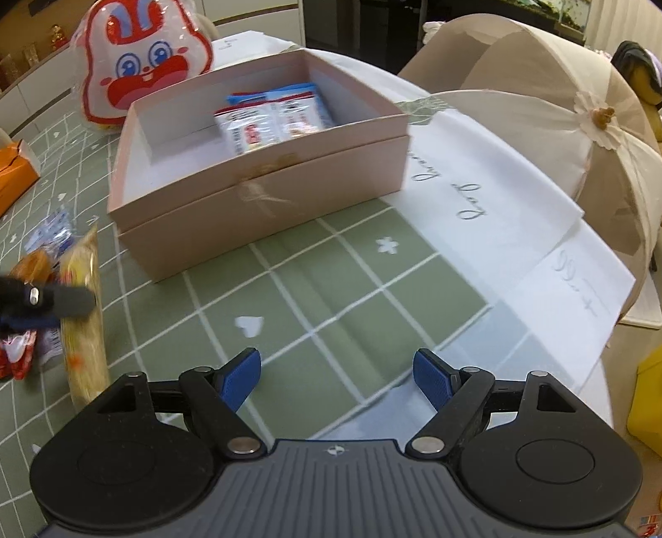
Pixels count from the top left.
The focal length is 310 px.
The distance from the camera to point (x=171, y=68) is 32.2 cm.
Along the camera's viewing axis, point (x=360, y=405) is 14.7 cm out.
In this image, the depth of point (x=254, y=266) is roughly 19.4 cm.
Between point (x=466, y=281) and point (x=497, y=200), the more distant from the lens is point (x=497, y=200).
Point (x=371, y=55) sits 187.4 cm from the camera.
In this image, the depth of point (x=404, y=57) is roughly 182.6 cm.
